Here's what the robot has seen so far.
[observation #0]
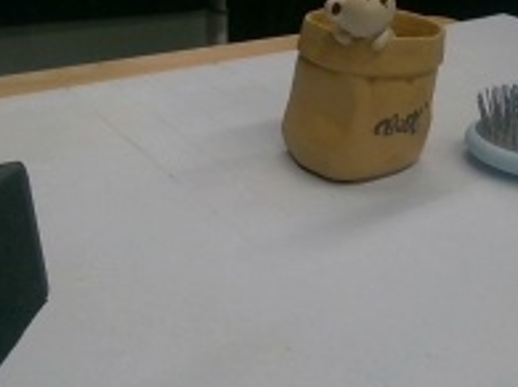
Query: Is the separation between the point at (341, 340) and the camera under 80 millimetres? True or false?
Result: false
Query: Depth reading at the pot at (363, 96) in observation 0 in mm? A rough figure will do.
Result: 284
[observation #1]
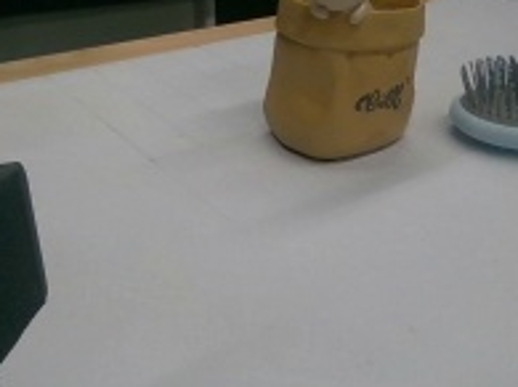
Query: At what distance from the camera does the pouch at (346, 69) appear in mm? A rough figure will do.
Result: 280
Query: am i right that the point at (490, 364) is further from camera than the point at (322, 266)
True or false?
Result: false
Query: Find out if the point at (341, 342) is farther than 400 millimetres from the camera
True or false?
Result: false
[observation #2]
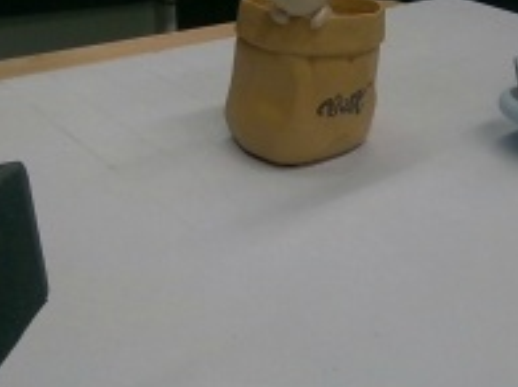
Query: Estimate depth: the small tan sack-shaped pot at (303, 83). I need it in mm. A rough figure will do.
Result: 282
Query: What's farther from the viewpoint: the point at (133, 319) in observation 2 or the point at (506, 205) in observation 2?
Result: point at (506, 205) in observation 2
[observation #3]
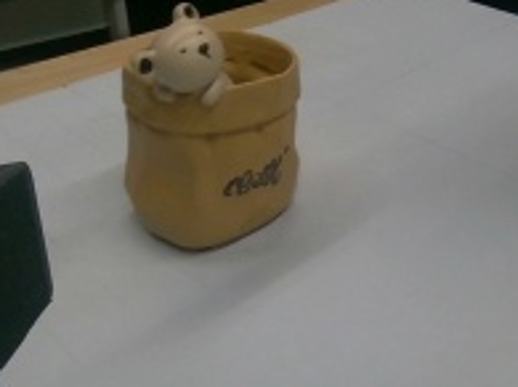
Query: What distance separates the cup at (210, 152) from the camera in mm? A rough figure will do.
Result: 238
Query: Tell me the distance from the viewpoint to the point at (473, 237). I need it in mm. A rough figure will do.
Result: 275
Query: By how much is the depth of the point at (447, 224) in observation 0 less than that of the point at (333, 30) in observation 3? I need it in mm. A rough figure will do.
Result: 236
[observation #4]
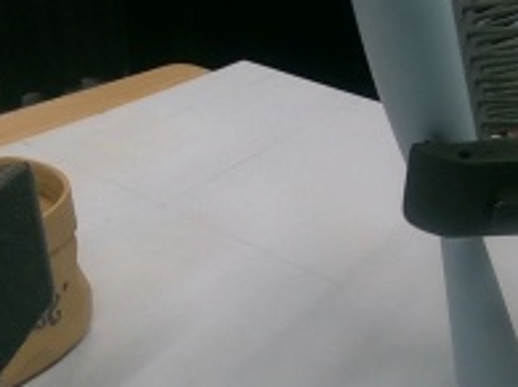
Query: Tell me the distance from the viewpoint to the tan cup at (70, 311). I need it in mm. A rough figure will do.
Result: 256
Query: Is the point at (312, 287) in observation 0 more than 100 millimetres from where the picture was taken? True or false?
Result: true
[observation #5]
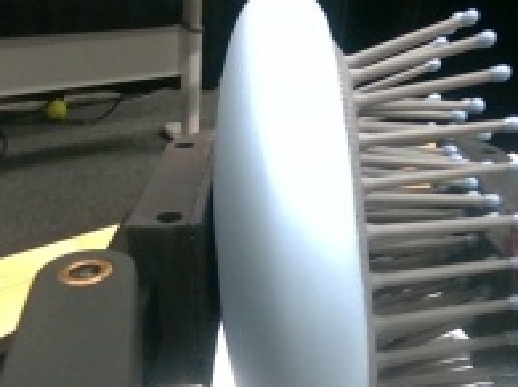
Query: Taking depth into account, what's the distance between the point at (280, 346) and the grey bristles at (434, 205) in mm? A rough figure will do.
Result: 38
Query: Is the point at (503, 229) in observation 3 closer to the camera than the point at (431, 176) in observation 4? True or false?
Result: false
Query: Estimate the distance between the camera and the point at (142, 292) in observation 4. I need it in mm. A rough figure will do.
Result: 309
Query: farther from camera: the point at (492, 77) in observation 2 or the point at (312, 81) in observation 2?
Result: point at (492, 77) in observation 2
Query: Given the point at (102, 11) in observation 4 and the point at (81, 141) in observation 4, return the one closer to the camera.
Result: point at (81, 141) in observation 4
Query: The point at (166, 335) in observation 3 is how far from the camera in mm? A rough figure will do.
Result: 225
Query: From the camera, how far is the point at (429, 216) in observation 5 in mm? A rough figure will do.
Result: 93
